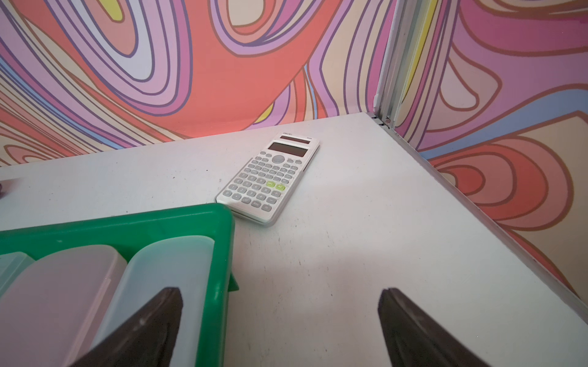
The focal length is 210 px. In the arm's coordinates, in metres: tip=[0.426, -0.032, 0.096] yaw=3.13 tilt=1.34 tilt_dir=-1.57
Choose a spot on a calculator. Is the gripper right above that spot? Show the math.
Calculator: pixel (256, 194)
Where the gripper would land: (294, 354)
Error right in the image ≈ -0.045 m
Error up in the image ≈ 0.145 m
Image right, in the arm's axes = (cos(yaw), sin(yaw)) = (cos(3.13), sin(3.13)) = (-1.000, 0.012)
Image up, in the arm's axes = (-sin(yaw), cos(yaw)) = (-0.012, -1.000)
Move = error right × image right + error up × image up = -0.045 × (-1.000, 0.012) + 0.145 × (-0.012, -1.000) = (0.043, -0.146) m
New position = tip + move = (0.426, -0.032) + (0.043, -0.146) = (0.469, -0.178) m
Length of the move = √(0.043² + (-0.146)²) = 0.152 m
Lined up (within 0.02 m)? 0.152 ≥ 0.02, so no
